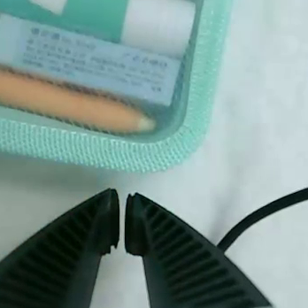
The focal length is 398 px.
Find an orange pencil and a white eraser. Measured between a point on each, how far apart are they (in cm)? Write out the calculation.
Orange pencil: pixel (15, 94), depth ≈ 15.7 cm
White eraser: pixel (86, 57), depth ≈ 16.5 cm
Gap in the image plane ≈ 3.1 cm
Depth gap = 16.5 - 15.7 = 0.8 cm
Distance = sqrt(gap in the image plane^2 + depth gap^2) = sqrt(3.1^2 + 0.8^2) = 3.2 cm
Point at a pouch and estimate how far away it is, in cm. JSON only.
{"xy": [33, 129], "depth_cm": 14.2}
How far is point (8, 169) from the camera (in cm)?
17.2
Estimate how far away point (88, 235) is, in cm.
11.3
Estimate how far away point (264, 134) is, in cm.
19.3
